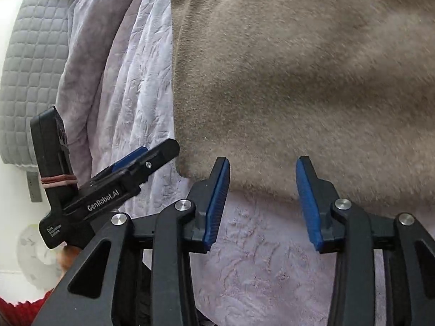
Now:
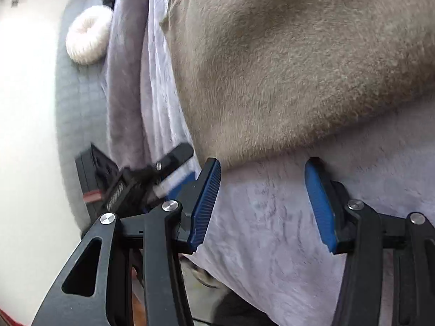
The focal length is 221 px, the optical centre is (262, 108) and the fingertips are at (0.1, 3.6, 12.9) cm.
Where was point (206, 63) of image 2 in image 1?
[230, 83]
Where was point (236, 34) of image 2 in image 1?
[284, 83]
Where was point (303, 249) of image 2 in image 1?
[271, 270]
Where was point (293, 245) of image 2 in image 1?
[260, 264]
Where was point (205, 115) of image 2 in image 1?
[202, 125]
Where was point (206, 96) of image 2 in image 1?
[212, 110]
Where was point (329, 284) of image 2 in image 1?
[288, 299]
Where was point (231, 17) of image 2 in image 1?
[288, 66]
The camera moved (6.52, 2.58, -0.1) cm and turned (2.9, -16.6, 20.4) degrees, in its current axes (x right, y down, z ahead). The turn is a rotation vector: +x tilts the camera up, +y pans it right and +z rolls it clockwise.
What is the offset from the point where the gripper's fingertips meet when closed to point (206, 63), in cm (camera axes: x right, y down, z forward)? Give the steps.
In image 1: (230, 83)
Lens distortion: small
With the camera's turn undone = (230, 83) rotated by (-2.9, 16.6, -20.4) degrees = (288, 96)
Parallax in x = 288 - 206 = 82 px
Pixels from centre = 288 - 262 = 26 px
Depth = (focal length * move right - pixels from centre * move ahead) / parallax = (221 * 6.52 - 26 * (-0.1)) / 82 = (1440.92 - (-2.6)) / 82 = 1443.52 / 82 = 17.6 cm
Right of the camera ≈ -4.6 cm
Down from the camera ≈ -3.7 cm
Offset = (right, down, depth) - fingertips = (-4.6, -3.7, 17.6) - (0.1, 3.6, 12.9) = (-4.7, -7.3, 4.7) cm
Between the fingers? no
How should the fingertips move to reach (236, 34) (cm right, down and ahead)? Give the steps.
In image 1: (284, 83)
Lens distortion: small
With the camera's turn undone = (284, 83) rotated by (-2.9, 16.6, -20.4) degrees = (342, 75)
Parallax in x = 342 - 236 = 106 px
Pixels from centre = 342 - 262 = 80 px
Depth = (focal length * move right - pixels from centre * move ahead) / parallax = (221 * 6.52 - 80 * (-0.1)) / 106 = (1440.92 - (-8)) / 106 = 1448.92 / 106 = 13.7 cm
Right of the camera ≈ -1.7 cm
Down from the camera ≈ -4.8 cm
Offset = (right, down, depth) - fingertips = (-1.7, -4.8, 13.7) - (0.1, 3.6, 12.9) = (-1.8, -8.4, 0.8) cm
Between the fingers? no
